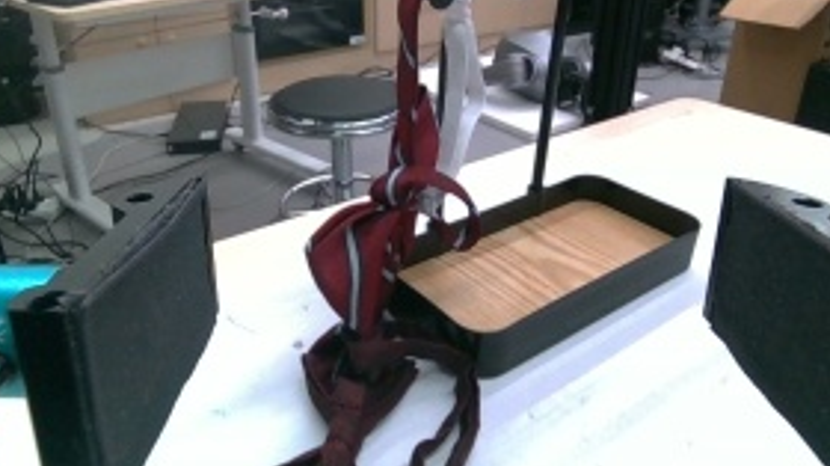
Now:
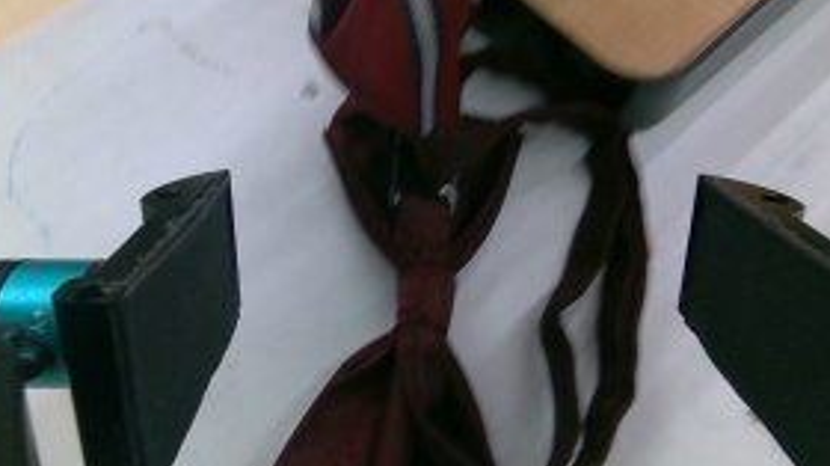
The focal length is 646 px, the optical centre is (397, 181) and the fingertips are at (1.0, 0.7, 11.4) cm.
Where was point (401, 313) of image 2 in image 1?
[328, 438]
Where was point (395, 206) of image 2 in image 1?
[334, 383]
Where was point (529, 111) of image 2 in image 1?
[415, 344]
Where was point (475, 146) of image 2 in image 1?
[384, 355]
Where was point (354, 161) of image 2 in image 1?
[316, 370]
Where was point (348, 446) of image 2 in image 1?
out of view
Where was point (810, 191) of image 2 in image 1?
[588, 416]
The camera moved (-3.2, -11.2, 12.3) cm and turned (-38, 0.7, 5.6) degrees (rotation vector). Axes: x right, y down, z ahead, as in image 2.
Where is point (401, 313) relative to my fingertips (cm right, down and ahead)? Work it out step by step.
Same point in image 1: (328, 438)
Lens distortion: small
With the camera's turn undone = (328, 438) rotated by (38, -0.7, -5.6) degrees = (326, -1)
Shift in y = -1 − 313 = -314 px
Pixels from centre = -1 − 181 = -182 px
Depth = (focal length × move down − pixels from centre × move ahead) ÷ shift = (646 × (-11.2) − (-182) × 12.3) ÷ (-314) = (-7235.2 − (-2238.6)) ÷ (-314) = -4996.6 ÷ (-314) = 15.9 cm
Right of the camera = (x − centre x) × depth ÷ focal length = (401 − 397) × 15.9 ÷ 646 = 0.1 cm
Down from the camera = (y − centre y) × depth ÷ focal length = (313 − 181) × 15.9 ÷ 646 = 3.2 cm
From the fingertips = (right, down, depth) − fingertips = (0.1, 3.2, 15.9) − (1.0, 0.7, 11.4) = (-0.9, 2.5, 4.5) cm
Between the fingers? no
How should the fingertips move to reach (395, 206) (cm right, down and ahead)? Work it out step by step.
Same point in image 1: (334, 383)
Lens distortion: small
With the camera's turn undone = (334, 383) rotated by (38, -0.7, -5.6) degrees = (323, -56)
Shift in y = -56 − 206 = -262 px
Pixels from centre = -56 − 181 = -237 px
Depth = (focal length × move down − pixels from centre × move ahead) ÷ shift = (646 × (-11.2) − (-237) × 12.3) ÷ (-262) = (-7235.2 − (-2915.1)) ÷ (-262) = -4320.1 ÷ (-262) = 16.5 cm
Right of the camera = (x − centre x) × depth ÷ focal length = (395 − 397) × 16.5 ÷ 646 = -0.1 cm
Down from the camera = (y − centre y) × depth ÷ focal length = (206 − 181) × 16.5 ÷ 646 = 0.6 cm
From the fingertips = (right, down, depth) − fingertips = (-0.1, 0.6, 16.5) − (1.0, 0.7, 11.4) = (-1.1, -0.1, 5.1) cm
Between the fingers? no
